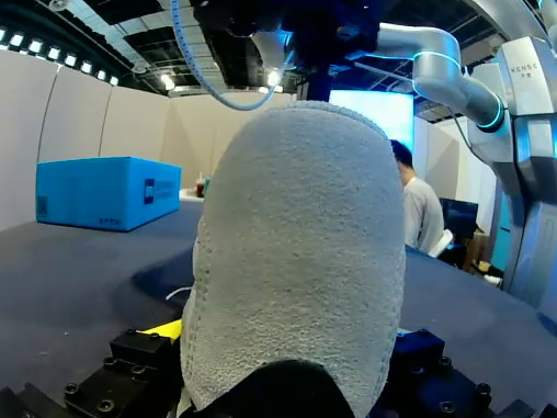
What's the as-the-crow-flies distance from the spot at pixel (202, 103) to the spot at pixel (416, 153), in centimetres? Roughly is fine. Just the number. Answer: 245
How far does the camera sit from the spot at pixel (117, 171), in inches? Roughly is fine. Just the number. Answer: 14
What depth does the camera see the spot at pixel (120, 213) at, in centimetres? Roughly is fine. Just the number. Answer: 36
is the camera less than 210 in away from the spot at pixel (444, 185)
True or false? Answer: True.
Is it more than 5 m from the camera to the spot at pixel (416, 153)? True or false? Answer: False.
